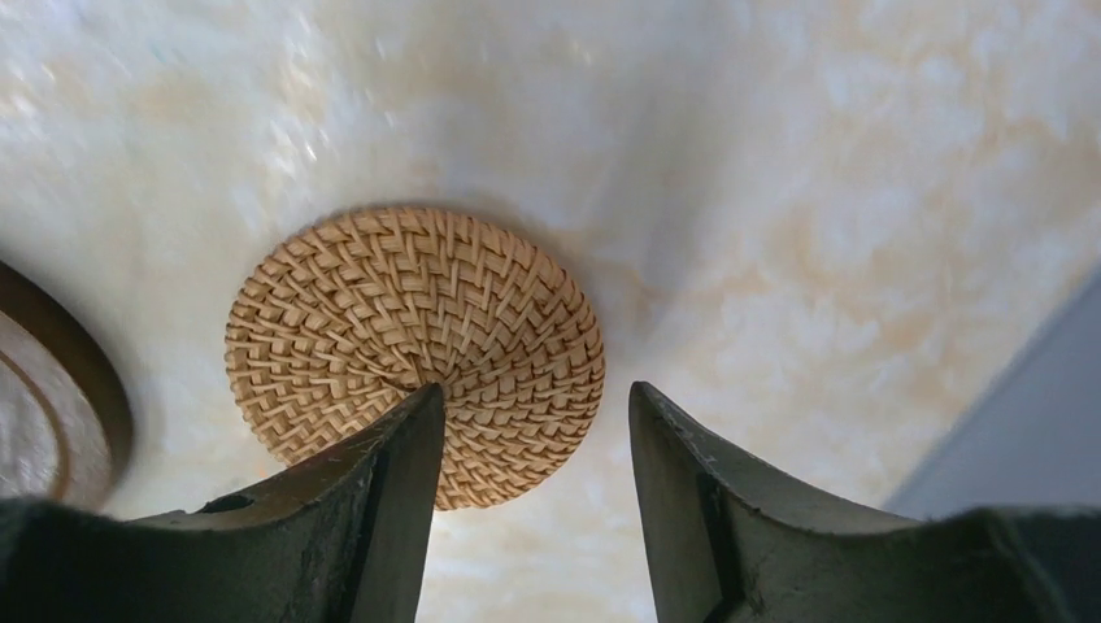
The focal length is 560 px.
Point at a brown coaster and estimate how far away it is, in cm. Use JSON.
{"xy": [403, 299], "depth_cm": 13.9}
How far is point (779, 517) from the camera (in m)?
0.063
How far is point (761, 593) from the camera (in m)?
0.060
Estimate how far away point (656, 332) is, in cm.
15.6
